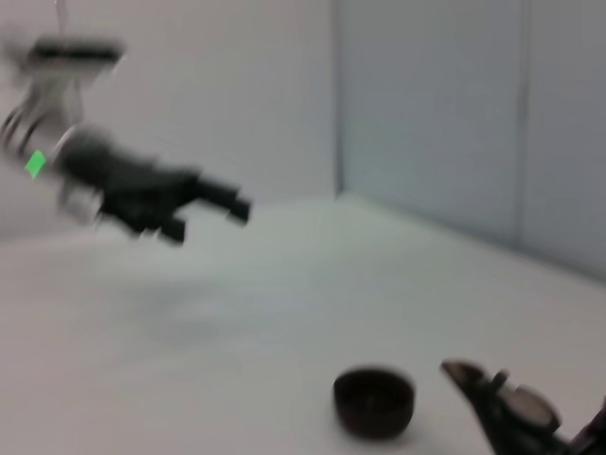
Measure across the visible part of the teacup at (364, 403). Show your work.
Real size ≈ 4.8 cm
Endpoints: (334, 403), (414, 403)
Apparent size = 414 − 334 = 80 px
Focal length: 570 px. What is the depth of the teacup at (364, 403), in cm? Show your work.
Depth = focal length × real size / apparent size = 570 × 4.8 / 80 = 34.2 cm
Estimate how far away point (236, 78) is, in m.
0.868
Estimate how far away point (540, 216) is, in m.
0.657
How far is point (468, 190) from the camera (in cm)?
75.0
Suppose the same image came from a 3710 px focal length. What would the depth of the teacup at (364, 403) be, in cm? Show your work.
Depth = focal length × real size / apparent size = 3710 × 4.8 / 80 = 222.6 cm
